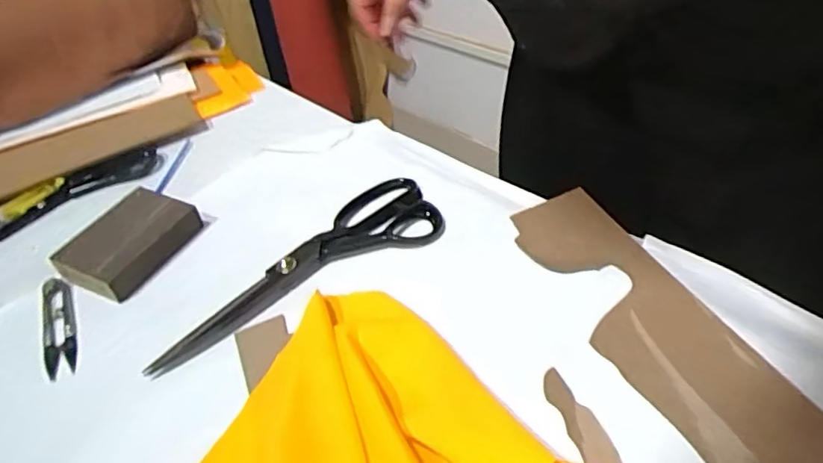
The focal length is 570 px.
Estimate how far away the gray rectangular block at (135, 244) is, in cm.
48.4
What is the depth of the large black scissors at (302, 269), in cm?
45.1
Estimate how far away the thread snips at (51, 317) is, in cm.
44.2
